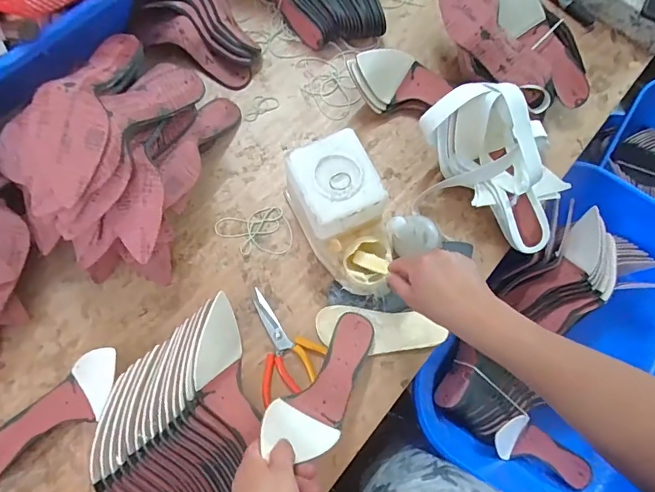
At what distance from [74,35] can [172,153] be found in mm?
253

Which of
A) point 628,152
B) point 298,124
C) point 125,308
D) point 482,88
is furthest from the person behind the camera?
point 628,152

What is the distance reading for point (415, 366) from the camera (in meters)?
0.620

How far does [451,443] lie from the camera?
724 millimetres

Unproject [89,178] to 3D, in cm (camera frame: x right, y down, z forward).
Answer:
(-26.8, -7.5, 49.9)

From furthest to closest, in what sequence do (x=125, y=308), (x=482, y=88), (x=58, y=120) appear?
(x=125, y=308) > (x=482, y=88) > (x=58, y=120)

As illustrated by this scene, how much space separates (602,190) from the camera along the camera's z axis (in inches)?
32.84

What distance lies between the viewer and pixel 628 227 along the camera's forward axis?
858 mm

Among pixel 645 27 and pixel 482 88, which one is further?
pixel 645 27

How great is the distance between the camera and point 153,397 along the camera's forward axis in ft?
1.726

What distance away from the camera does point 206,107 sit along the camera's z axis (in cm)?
69.8

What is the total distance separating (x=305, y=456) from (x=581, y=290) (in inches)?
24.69

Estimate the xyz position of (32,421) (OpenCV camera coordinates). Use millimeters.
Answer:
(-382, 227, 574)

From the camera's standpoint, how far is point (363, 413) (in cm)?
59.5

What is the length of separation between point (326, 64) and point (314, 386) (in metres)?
0.530

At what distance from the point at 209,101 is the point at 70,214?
30.1 cm

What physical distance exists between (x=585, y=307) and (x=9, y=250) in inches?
36.75

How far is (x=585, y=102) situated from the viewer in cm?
71.8

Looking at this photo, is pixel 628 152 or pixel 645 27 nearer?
pixel 645 27

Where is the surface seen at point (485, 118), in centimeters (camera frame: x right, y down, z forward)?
(20.6, -16.7, 57.4)

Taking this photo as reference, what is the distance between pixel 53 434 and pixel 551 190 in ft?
2.462

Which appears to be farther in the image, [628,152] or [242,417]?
[628,152]

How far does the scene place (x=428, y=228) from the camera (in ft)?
2.055
